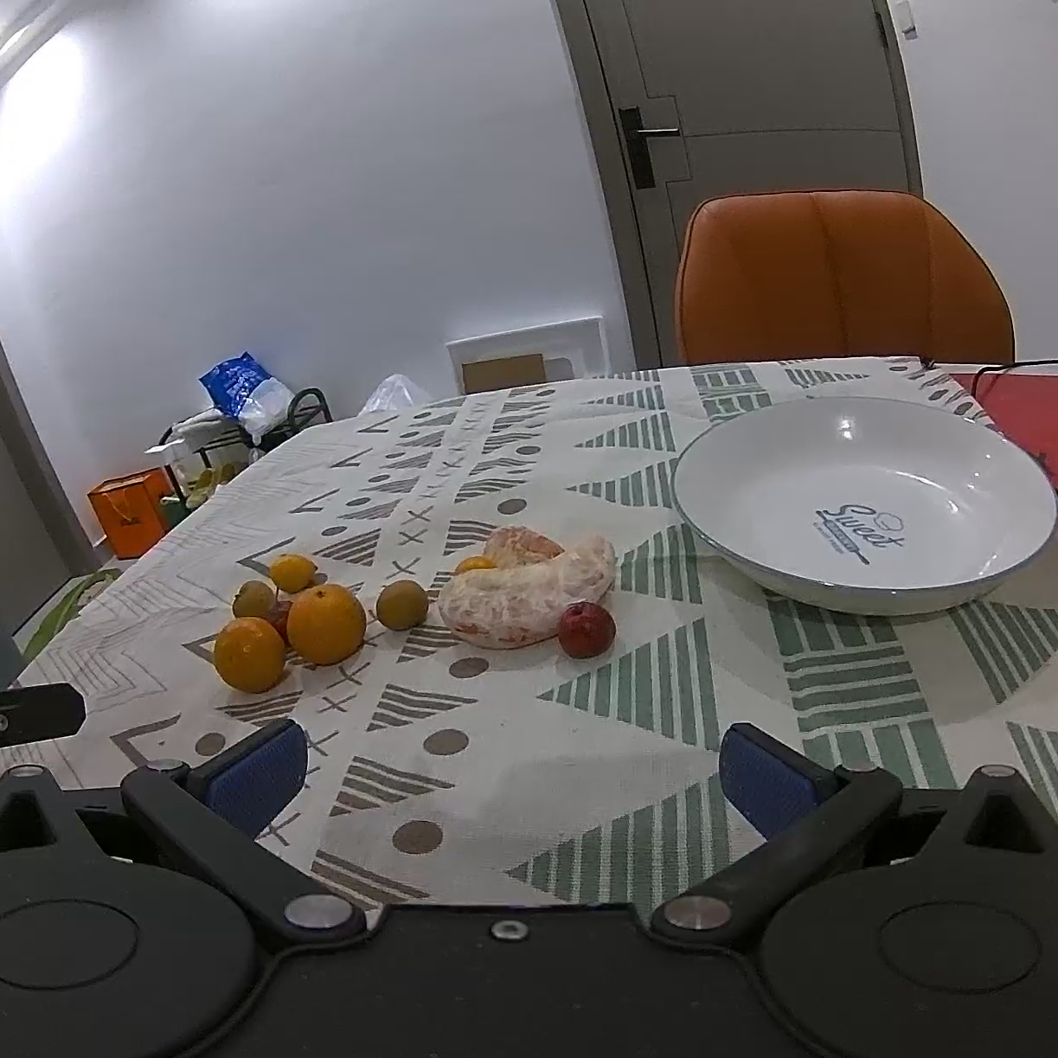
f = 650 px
**Question:** Suppose you trimmed away the left half of the picture. Would most of the white bowl located at <866, 507> remain?
**Answer:** yes

**Question:** Seen from the camera, does reaching the red fruit located at <587, 630> from its right put the hand between the green fruit located at <401, 604> and the red fruit located at <587, 630>?
**Answer:** no

